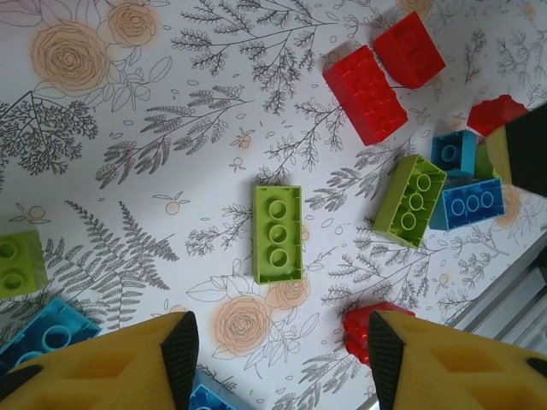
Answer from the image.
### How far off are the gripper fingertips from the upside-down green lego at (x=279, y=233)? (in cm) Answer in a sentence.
The distance separating the upside-down green lego at (x=279, y=233) from the fingertips is 13.2 cm.

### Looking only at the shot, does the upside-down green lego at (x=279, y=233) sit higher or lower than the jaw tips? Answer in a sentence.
The upside-down green lego at (x=279, y=233) is higher in the shot.

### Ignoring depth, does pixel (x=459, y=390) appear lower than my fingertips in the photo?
Yes.

